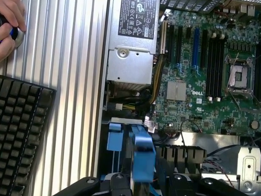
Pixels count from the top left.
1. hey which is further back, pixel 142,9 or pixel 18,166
Pixel 18,166
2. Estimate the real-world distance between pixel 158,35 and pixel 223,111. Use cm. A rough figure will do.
23 cm
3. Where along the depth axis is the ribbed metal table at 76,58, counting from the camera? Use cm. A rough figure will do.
39 cm
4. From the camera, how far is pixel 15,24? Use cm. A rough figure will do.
34 cm
